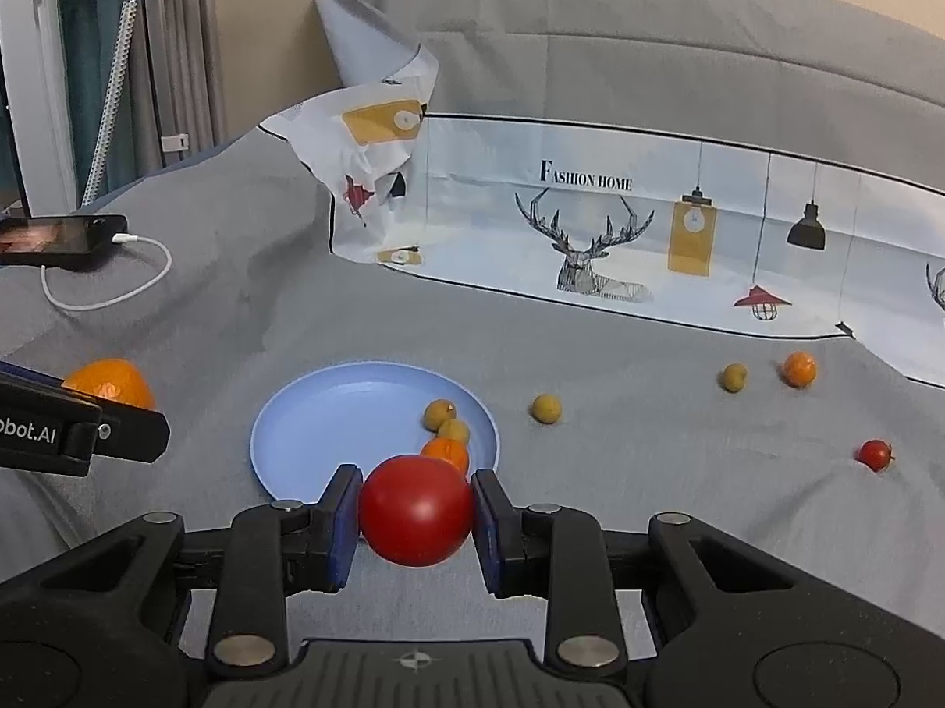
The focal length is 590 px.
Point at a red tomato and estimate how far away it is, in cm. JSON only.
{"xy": [416, 505], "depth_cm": 11.9}
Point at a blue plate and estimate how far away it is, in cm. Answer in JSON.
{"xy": [360, 414], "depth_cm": 49.5}
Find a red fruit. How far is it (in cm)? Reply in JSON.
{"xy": [875, 453], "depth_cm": 41.9}
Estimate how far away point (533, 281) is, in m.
0.716
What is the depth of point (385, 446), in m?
0.466
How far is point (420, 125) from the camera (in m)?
0.762
